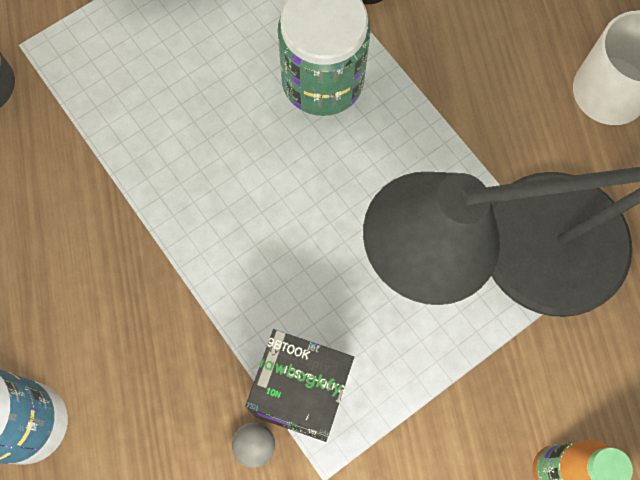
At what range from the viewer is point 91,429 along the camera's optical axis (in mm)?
756

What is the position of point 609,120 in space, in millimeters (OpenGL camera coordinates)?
(304, 126, -841)

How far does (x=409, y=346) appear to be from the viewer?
0.781 meters

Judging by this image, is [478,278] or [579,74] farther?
[579,74]

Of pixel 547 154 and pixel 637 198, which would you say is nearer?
pixel 637 198

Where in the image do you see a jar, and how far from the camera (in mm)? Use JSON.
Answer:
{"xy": [323, 53], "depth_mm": 735}

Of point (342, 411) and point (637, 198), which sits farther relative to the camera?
point (342, 411)

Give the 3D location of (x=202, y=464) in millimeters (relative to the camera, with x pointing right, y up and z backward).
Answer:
(-110, -210, -748)

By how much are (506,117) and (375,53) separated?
0.157m

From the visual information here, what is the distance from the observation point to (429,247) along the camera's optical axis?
1.988 ft

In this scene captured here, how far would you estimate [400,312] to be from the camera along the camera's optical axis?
2.592ft

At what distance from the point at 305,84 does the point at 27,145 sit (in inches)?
11.88

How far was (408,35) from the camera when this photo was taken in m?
0.879

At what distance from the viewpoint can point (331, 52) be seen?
73.5 cm

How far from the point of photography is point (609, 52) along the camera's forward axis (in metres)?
0.858

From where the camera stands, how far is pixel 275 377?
64.5 cm

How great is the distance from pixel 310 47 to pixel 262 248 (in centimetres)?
20.5

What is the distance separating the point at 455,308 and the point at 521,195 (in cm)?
22.2
